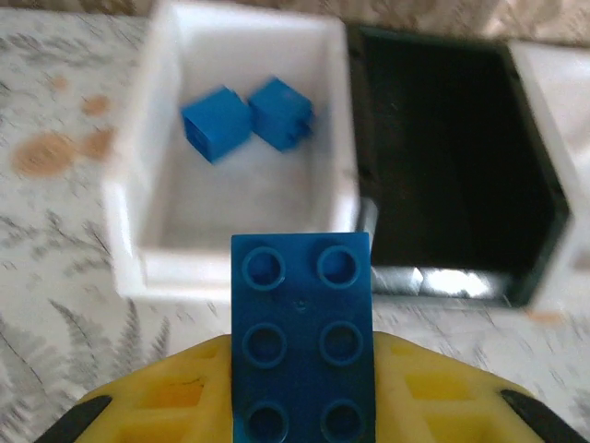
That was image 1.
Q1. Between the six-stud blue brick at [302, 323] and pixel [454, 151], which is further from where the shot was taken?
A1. pixel [454, 151]

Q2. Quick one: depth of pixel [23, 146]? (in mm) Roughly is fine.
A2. roughly 254 mm

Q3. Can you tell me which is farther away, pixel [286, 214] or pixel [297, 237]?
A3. pixel [286, 214]

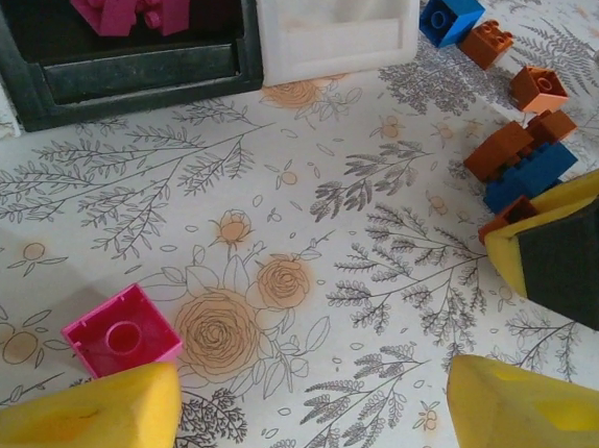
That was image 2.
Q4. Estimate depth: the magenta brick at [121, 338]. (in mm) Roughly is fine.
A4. roughly 156 mm

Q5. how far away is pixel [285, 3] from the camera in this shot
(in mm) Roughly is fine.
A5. roughly 315 mm

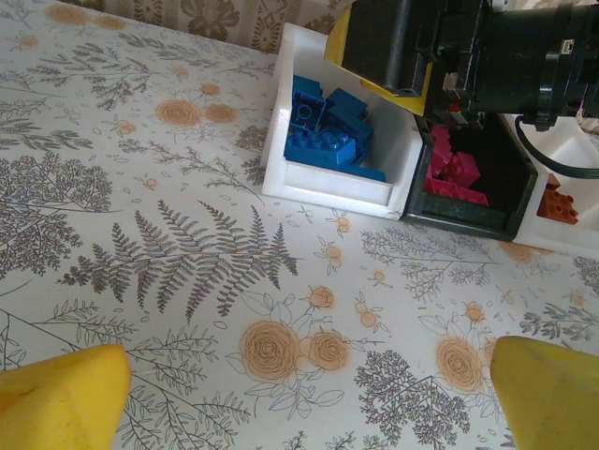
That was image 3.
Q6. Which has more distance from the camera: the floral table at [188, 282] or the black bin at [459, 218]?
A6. the black bin

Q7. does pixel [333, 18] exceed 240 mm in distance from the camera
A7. yes

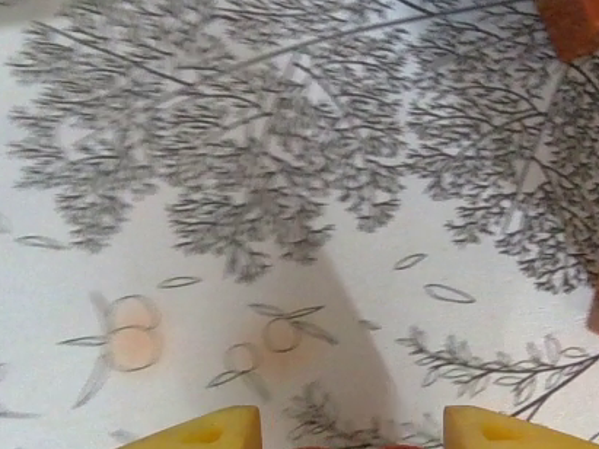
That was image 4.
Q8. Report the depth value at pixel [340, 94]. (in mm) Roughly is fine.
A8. roughly 112 mm

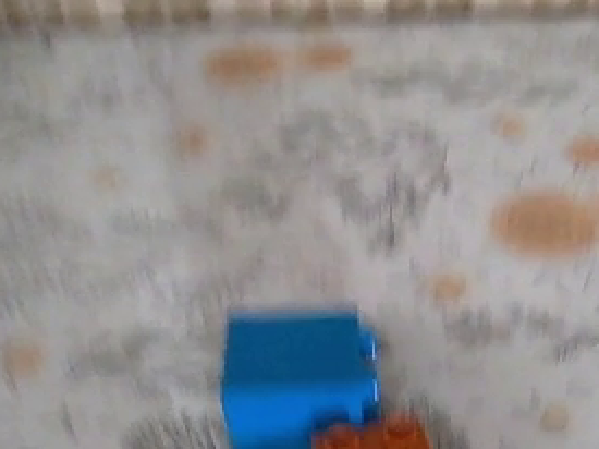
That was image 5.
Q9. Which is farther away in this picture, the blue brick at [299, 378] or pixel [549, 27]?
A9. pixel [549, 27]

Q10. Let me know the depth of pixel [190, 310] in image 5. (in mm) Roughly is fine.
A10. roughly 302 mm

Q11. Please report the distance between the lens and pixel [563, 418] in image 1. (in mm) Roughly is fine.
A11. roughly 221 mm

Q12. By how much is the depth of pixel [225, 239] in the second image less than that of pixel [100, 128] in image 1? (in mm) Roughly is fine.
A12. 59 mm

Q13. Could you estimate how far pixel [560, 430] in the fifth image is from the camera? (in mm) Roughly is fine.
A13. roughly 247 mm

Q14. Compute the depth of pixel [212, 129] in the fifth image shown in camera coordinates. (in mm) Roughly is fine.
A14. roughly 390 mm

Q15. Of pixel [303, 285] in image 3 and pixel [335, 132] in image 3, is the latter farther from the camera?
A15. yes

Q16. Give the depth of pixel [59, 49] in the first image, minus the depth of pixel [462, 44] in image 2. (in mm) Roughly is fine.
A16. -55 mm

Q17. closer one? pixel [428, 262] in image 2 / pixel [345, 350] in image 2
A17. pixel [345, 350] in image 2

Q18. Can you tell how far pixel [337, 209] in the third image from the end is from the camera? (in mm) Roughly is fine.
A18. roughly 334 mm

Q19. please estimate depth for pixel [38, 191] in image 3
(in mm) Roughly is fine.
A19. roughly 255 mm

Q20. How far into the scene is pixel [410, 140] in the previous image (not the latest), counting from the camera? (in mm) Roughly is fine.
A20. roughly 110 mm

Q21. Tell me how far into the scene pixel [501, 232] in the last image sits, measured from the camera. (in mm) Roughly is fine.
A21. roughly 321 mm

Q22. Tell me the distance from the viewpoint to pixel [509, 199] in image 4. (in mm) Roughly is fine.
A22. roughly 106 mm

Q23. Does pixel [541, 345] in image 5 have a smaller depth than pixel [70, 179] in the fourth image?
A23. no

